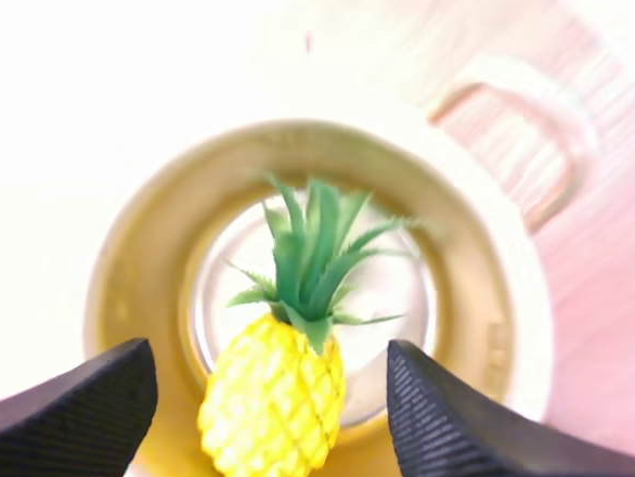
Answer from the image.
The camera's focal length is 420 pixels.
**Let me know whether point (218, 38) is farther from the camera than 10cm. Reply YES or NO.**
YES.

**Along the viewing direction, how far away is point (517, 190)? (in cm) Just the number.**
21.2

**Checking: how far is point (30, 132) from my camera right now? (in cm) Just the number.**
23.4

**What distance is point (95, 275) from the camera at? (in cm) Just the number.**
15.4

